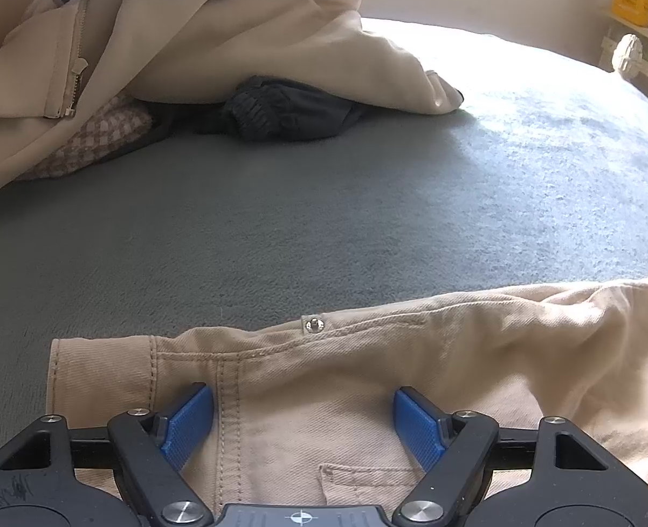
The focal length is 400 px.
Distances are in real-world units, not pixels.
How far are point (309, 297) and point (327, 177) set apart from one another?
0.106 meters

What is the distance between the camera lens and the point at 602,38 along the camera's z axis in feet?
3.877

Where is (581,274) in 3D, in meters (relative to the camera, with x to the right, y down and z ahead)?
(0.168, 0.003, 0.229)

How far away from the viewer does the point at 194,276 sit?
206mm

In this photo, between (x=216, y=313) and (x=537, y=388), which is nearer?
(x=537, y=388)

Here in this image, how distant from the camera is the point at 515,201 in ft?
0.906

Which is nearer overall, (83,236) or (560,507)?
(560,507)

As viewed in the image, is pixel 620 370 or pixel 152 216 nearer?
pixel 620 370

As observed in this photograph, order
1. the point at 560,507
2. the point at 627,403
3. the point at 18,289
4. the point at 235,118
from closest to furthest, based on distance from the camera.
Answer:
the point at 560,507 < the point at 627,403 < the point at 18,289 < the point at 235,118

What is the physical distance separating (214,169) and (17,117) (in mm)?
155

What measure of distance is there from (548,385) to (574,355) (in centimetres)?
1.9

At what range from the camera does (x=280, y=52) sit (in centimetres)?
29.4

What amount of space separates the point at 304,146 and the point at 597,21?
1.668m

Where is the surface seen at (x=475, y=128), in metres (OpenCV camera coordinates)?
(0.143, -0.130, 0.355)

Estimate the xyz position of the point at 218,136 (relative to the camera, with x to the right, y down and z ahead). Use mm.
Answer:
(-84, -104, 312)

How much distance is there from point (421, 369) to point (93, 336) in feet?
0.502

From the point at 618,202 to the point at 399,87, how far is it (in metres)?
0.225

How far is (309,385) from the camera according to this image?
144mm

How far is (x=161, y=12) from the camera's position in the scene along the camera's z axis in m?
0.250

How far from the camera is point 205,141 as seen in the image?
307 millimetres

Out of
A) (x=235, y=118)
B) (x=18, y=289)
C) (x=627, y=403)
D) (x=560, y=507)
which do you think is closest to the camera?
(x=560, y=507)

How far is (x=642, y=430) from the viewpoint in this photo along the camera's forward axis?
13.6 centimetres

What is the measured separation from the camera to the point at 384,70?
1.026ft
